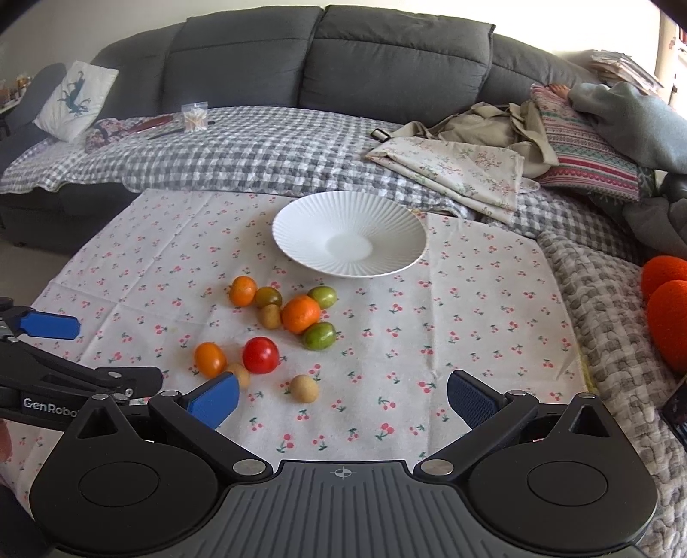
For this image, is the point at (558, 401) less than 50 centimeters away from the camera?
yes
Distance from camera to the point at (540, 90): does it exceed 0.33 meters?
yes
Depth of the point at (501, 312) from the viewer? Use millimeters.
384 millimeters
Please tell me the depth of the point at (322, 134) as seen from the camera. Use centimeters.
68.7 centimeters
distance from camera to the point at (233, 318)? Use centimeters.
35.3 centimeters
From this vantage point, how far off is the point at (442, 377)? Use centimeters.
31.3 centimeters
